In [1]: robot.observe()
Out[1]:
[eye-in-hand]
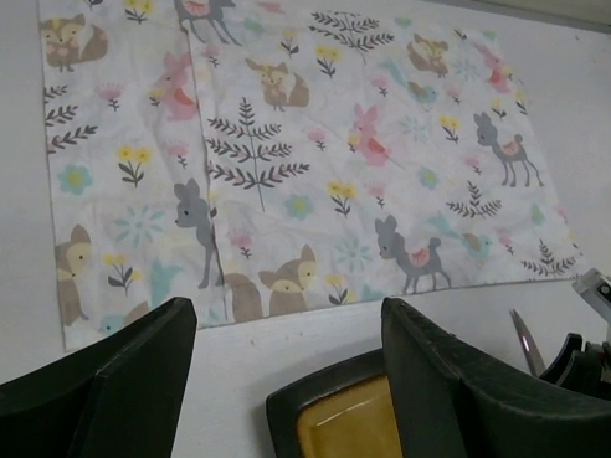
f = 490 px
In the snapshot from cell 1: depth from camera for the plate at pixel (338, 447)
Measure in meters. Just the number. 0.376
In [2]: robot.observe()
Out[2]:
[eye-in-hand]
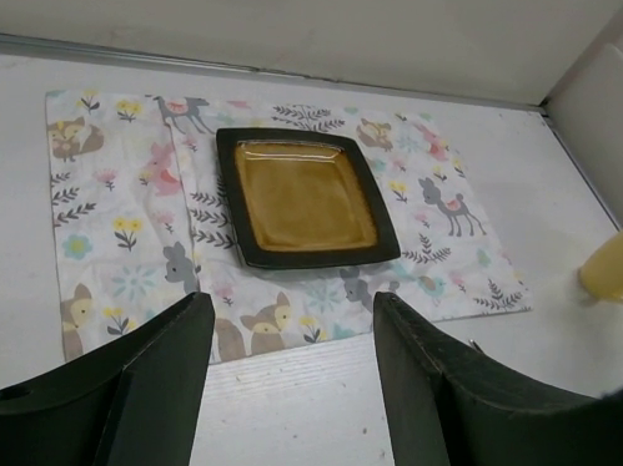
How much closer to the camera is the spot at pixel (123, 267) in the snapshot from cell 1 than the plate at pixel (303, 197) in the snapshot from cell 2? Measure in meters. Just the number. 0.209
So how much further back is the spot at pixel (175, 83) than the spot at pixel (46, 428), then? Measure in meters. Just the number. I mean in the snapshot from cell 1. 0.402
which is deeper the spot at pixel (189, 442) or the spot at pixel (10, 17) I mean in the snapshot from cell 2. spot at pixel (10, 17)
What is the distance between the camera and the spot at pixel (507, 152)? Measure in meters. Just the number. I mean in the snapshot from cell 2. 0.818
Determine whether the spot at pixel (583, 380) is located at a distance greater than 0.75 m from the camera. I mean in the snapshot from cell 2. no
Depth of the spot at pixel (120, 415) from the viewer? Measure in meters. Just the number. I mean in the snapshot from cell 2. 0.078
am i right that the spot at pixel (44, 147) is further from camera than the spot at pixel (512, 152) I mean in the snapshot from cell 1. no
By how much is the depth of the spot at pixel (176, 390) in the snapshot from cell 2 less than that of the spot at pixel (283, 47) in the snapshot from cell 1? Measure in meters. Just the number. 0.421
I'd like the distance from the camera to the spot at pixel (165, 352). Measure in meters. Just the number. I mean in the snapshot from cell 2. 0.101
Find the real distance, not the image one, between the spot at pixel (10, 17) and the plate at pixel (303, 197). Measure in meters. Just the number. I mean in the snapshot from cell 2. 0.407
